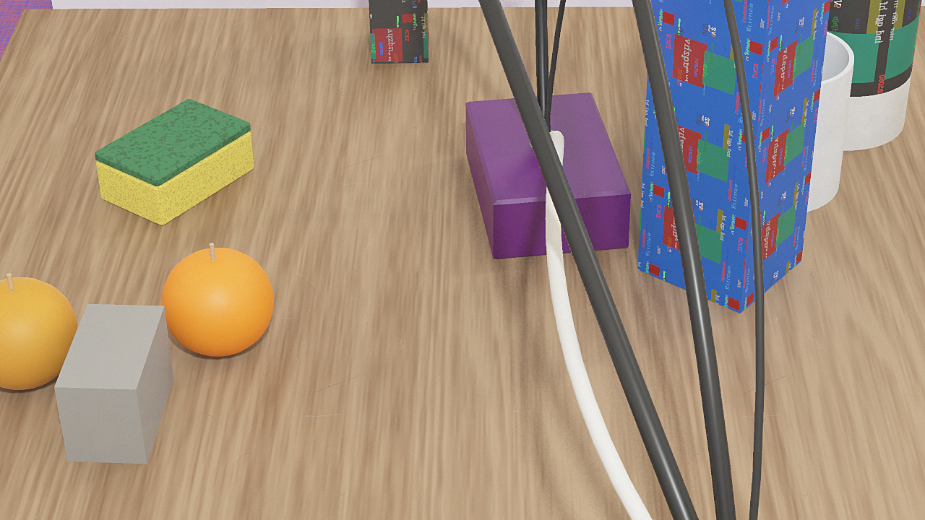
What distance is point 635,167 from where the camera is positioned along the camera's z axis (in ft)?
3.860

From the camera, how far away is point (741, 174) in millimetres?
995

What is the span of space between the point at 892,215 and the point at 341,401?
37.4 cm

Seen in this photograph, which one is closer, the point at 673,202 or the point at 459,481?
the point at 673,202

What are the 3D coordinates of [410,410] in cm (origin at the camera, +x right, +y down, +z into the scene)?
(-2.8, 8.0, 97.6)

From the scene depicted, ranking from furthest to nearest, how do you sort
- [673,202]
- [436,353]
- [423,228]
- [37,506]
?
[423,228]
[436,353]
[37,506]
[673,202]

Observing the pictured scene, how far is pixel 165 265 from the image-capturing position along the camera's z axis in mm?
1091

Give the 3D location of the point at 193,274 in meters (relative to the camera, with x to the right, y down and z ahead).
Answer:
(-0.145, 0.008, 0.988)

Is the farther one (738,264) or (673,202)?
(738,264)

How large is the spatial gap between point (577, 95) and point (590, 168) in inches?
3.51

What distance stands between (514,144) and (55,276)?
28.7cm

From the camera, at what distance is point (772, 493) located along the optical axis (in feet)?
3.010

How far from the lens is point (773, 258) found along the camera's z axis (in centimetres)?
105.2

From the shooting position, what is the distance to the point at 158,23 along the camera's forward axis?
4.436 feet

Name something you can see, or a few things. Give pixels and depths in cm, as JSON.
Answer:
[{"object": "block", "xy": [115, 383], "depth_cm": 91.9}]

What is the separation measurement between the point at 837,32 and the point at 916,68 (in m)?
0.159

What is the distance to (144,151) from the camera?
3.715 feet

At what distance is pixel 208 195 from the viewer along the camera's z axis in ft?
3.772
